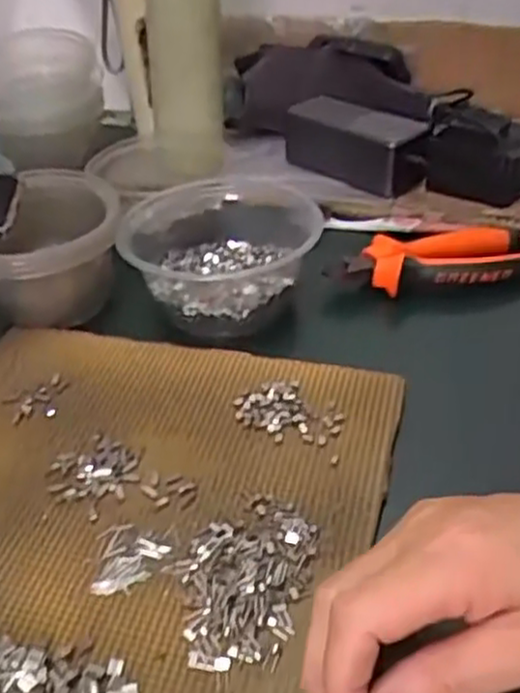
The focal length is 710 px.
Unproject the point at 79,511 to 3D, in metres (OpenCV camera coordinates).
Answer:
(-0.093, 0.085, 0.357)

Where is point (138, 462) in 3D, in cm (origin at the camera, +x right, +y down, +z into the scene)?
(-6.6, 6.3, 38.2)

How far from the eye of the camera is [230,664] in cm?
28.7

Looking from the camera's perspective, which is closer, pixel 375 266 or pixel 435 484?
pixel 375 266

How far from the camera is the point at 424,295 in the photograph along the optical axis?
0.516 meters

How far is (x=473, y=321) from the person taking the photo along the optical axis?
0.531 metres

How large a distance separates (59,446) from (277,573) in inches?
5.95

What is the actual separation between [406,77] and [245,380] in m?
0.403

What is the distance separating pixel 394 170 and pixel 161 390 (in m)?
0.307

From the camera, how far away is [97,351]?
46.6 centimetres

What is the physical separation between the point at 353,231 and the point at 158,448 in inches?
11.31

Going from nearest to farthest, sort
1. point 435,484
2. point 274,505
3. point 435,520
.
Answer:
point 435,520 < point 274,505 < point 435,484

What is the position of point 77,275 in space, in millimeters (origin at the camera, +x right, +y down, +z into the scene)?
(-121, -47, 475)

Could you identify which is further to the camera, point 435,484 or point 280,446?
point 435,484

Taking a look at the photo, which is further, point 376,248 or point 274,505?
point 376,248

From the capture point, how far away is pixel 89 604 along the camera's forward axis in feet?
1.035

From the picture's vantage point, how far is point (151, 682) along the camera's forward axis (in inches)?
11.18

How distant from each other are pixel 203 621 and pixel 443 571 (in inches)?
4.87

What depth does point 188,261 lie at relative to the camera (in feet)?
1.743

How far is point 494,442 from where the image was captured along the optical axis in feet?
1.838

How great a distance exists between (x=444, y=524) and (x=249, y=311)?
25.1 centimetres

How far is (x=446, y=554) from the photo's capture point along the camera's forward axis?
0.740 ft

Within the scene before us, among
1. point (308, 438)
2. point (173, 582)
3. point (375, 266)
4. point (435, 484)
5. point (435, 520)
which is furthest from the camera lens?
point (435, 484)
